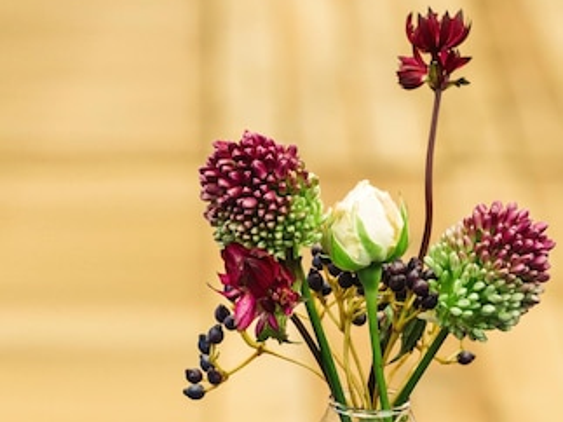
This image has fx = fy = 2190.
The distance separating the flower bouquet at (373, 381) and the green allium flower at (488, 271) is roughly 6 cm.
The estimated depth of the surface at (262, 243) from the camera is 70 cm.
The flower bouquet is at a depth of 73 cm.
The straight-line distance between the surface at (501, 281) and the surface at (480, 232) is 2 cm.
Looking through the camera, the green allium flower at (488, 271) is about 70 cm away.
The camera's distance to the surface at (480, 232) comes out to 70 cm.
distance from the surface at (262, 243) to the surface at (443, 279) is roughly 6 cm
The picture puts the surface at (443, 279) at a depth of 71 cm.
